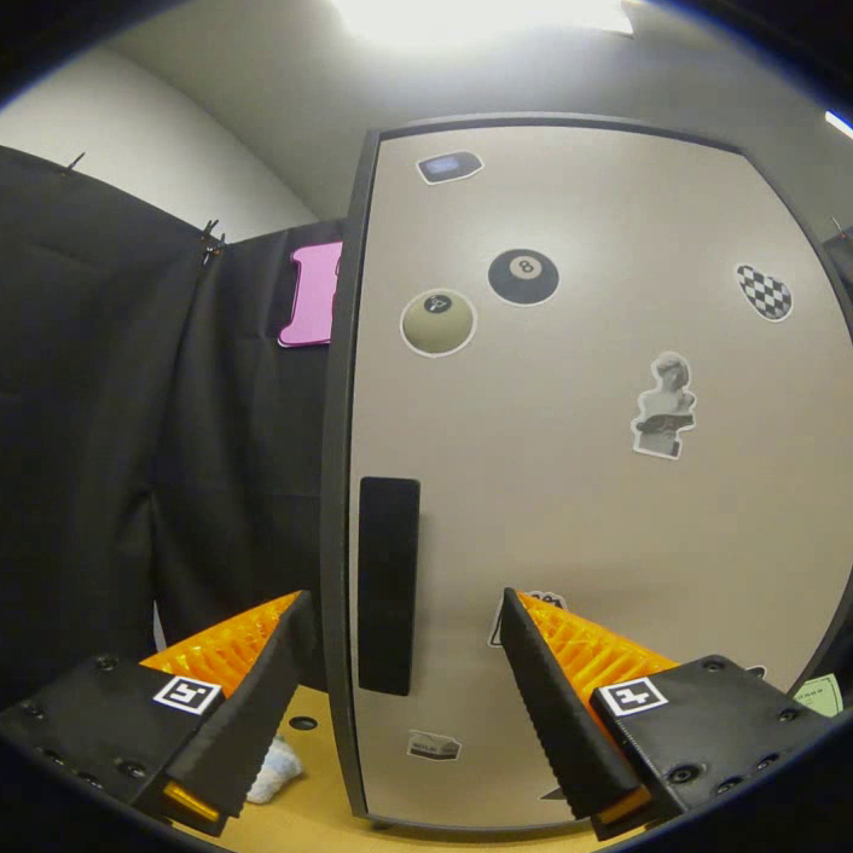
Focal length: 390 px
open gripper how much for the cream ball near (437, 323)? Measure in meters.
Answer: 0.046 meters
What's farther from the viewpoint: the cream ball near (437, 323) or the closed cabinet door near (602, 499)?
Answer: The cream ball
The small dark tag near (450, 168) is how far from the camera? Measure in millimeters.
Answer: 237 millimeters
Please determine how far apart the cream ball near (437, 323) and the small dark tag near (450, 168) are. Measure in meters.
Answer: 0.166 meters
